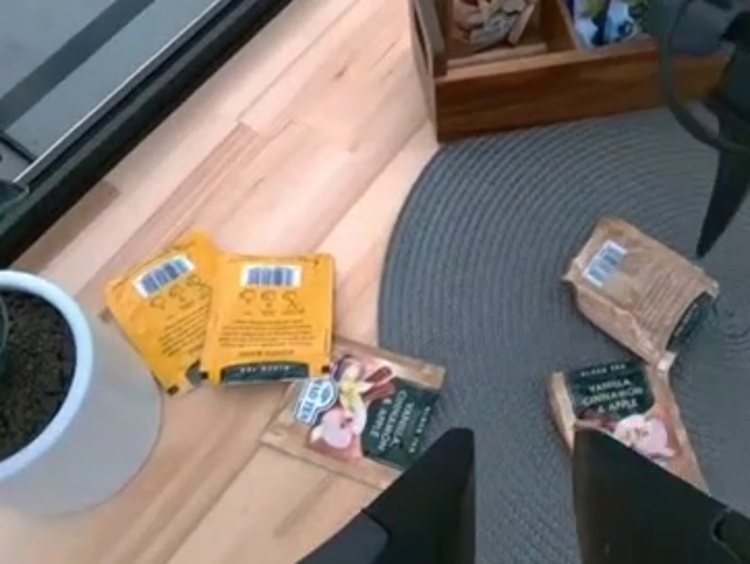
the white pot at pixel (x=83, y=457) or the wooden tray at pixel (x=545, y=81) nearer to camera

the white pot

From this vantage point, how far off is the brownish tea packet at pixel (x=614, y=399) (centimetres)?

roughly 33.8 centimetres

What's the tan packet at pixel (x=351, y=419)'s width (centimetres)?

roughly 6.9 centimetres

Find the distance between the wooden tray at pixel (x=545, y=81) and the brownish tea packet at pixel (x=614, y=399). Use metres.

roughly 0.178 metres

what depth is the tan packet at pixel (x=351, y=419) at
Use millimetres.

roughly 333 millimetres

